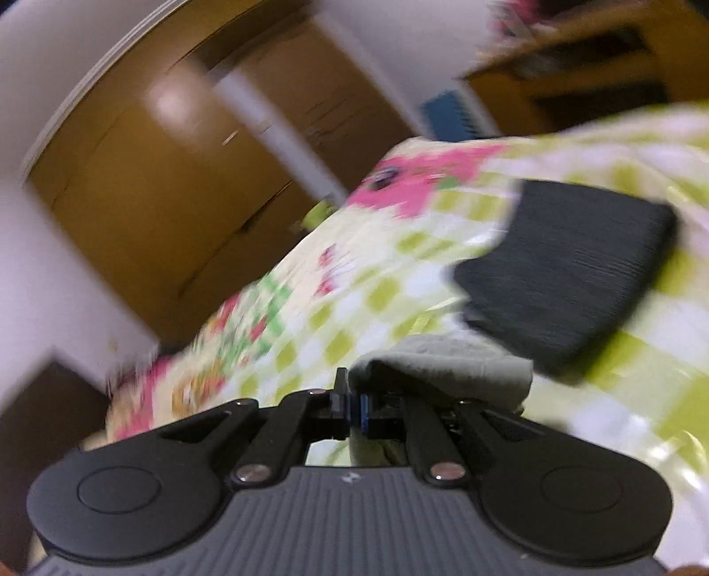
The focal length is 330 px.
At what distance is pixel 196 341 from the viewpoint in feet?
3.889

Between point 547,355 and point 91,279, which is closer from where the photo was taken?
point 547,355

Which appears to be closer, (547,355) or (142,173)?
(547,355)

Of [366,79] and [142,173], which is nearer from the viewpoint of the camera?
[142,173]

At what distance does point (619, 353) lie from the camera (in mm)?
198

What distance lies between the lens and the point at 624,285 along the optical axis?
0.206 m

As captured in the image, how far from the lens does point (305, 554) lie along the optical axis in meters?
0.038

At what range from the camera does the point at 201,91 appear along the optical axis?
186.4 centimetres

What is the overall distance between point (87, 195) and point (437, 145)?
245.5 cm

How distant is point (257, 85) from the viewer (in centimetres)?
237.9

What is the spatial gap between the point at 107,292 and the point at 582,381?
2857mm

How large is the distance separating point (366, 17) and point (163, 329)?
2.990 metres

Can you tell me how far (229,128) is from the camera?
6.540ft

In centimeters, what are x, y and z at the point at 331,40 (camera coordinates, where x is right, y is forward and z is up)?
(-16.7, 236.1, 238.1)

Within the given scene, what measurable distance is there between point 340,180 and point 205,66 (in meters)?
1.645

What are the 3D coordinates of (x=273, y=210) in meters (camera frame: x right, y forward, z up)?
(-0.539, 2.243, 0.623)

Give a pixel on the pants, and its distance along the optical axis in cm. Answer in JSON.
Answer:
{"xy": [443, 368], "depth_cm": 9.8}

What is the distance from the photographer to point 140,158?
6.195 feet
